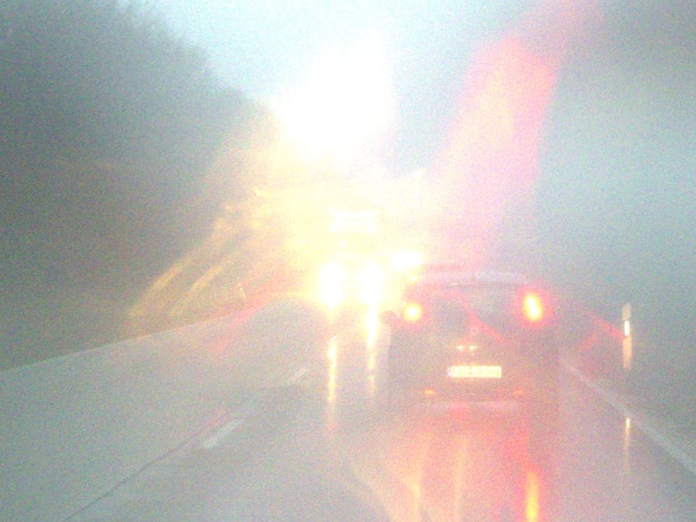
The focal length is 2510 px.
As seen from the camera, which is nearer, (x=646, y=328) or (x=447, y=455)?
(x=447, y=455)

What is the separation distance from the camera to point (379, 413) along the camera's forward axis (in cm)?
2325

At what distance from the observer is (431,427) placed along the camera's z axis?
2326 cm

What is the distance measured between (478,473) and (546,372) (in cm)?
112

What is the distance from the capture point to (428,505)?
76.7 feet

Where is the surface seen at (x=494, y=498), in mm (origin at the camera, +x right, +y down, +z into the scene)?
(1355, 2183, 23223)

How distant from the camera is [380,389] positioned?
76.4 feet

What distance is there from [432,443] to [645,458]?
38.6ft

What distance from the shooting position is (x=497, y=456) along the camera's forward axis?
914 inches

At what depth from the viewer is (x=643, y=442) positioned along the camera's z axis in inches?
1357

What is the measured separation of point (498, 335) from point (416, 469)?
1.45 metres

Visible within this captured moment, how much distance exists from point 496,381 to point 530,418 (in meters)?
0.46

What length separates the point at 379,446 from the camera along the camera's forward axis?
2312cm

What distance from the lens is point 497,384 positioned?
76.2 ft

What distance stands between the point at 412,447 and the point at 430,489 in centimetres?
43

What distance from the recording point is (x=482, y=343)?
76.2 feet

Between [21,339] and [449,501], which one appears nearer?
[449,501]

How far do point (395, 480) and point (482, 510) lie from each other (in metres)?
0.85

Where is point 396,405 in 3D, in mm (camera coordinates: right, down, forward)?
(449, 1331, 23399)

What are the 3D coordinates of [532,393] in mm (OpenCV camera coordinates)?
(1703, 1216, 23234)
